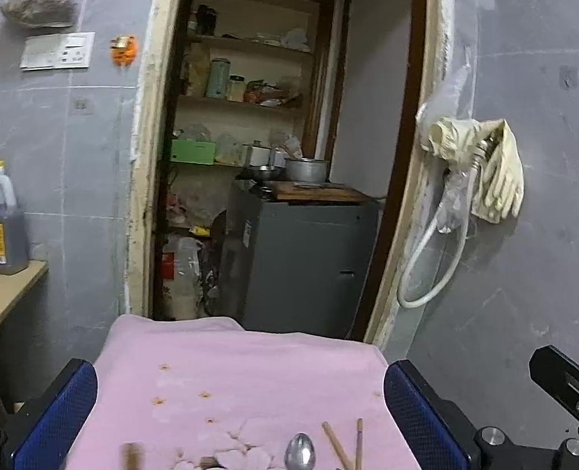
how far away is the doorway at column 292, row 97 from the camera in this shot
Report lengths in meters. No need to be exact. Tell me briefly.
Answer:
The camera is 2.00 metres from the doorway at column 292, row 97.
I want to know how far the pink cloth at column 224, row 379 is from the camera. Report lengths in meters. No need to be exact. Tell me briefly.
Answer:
It's 0.46 metres away.
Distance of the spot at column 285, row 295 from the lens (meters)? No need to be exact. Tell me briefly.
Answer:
The depth is 1.28 metres.
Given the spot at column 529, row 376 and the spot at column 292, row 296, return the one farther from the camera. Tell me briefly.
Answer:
The spot at column 292, row 296 sits farther back.
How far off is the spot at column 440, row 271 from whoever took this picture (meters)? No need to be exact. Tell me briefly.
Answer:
The spot at column 440, row 271 sits about 0.93 metres away.
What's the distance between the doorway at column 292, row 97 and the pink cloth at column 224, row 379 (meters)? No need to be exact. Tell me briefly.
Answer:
Approximately 1.86 metres.
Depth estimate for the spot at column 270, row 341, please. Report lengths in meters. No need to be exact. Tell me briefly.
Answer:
Somewhere near 0.56 metres.
